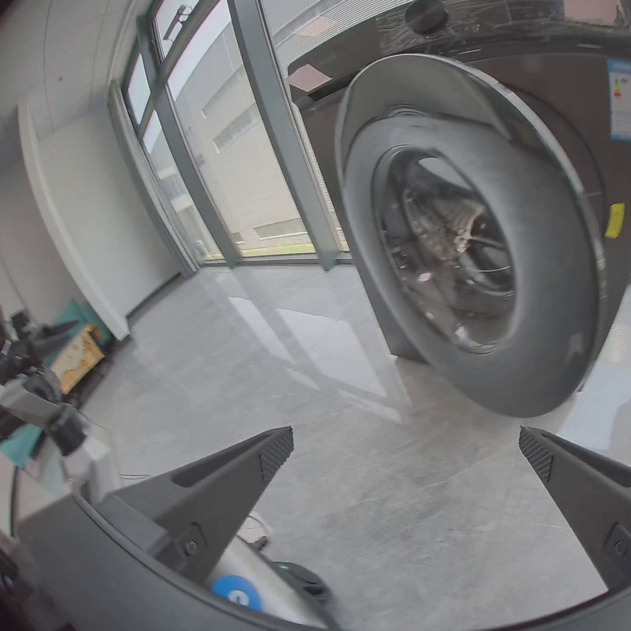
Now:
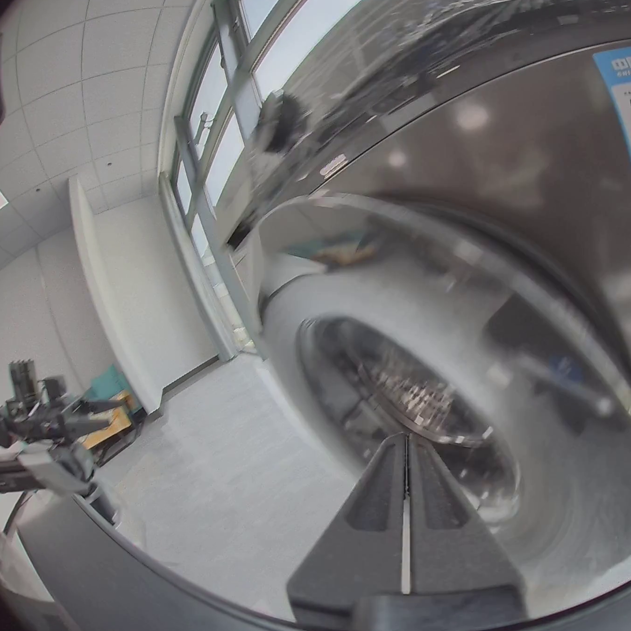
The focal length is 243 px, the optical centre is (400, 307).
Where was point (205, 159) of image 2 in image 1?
[172, 55]
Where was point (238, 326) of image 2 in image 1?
[201, 237]
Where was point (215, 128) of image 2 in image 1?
[192, 20]
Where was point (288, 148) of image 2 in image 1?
[438, 35]
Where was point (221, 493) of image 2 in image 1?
[225, 386]
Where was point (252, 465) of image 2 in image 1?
[253, 354]
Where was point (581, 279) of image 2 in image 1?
[583, 135]
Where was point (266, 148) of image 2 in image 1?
[416, 30]
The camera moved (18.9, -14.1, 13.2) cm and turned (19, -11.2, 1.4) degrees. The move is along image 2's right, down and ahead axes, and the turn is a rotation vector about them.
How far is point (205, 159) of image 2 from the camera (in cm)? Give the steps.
Match in image 1: (172, 55)
Lens distortion: too large to triangulate
Estimated depth ~ 159.1 cm
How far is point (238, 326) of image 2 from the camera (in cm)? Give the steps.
Match in image 1: (201, 237)
Lens distortion: too large to triangulate
Estimated depth ~ 281.6 cm
